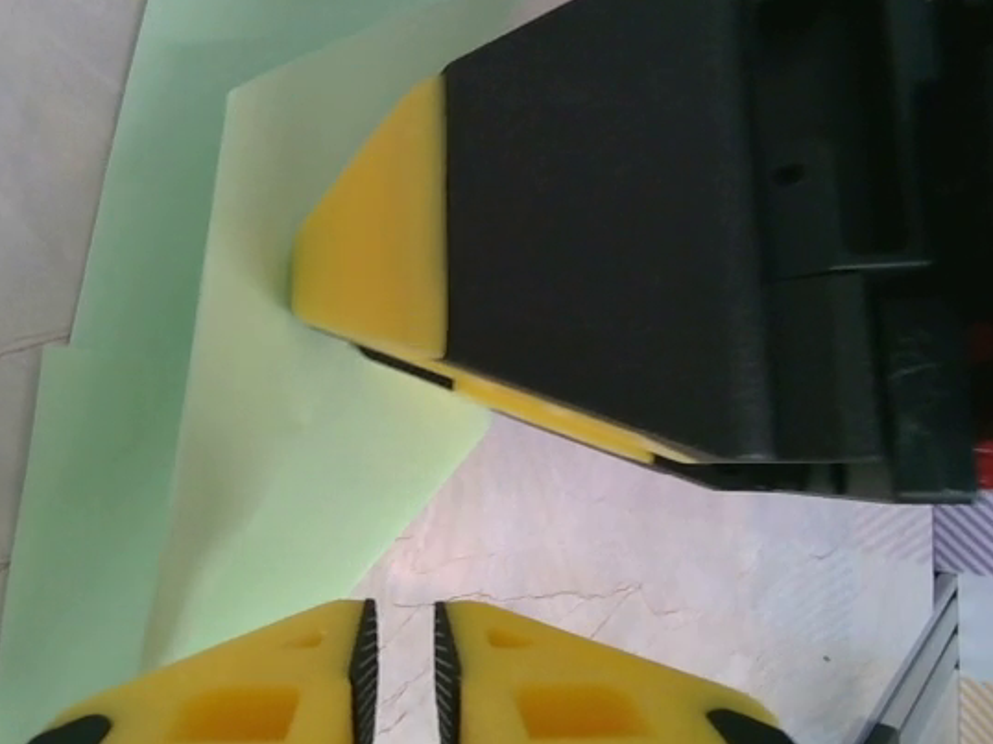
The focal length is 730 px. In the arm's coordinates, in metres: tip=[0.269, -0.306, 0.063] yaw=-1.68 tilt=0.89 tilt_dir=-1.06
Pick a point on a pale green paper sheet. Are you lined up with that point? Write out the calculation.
Pale green paper sheet: at (318, 447)
Spot straight below the gripper: (216, 570)
Error right in the image ~ 0.022 m
Error up in the image ~ 0.020 m
Image right, in the arm's axes = (cos(yaw), sin(yaw)) = (cos(-1.68), sin(-1.68)) = (-0.109, -0.994)
Image up, in the arm's axes = (-sin(yaw), cos(yaw)) = (0.994, -0.109)
Move = error right * image right + error up * image up = 0.022 * (-0.109, -0.994) + 0.020 * (0.994, -0.109) = (0.017, -0.024) m
New position = tip + move = (0.269, -0.306) + (0.017, -0.024) = (0.286, -0.330) m
Distance to move = sqrt(0.017**2 + (-0.024)**2) = 0.029 m
Lined up (within 0.02 m)? 0.029 >= 0.02, so no
